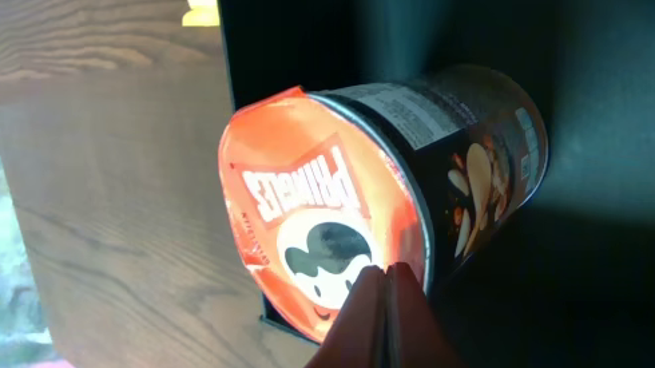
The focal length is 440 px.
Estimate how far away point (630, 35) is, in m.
0.149
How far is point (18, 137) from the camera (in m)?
0.589
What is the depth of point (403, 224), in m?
0.098
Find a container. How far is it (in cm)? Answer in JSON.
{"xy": [378, 173], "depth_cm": 9.8}
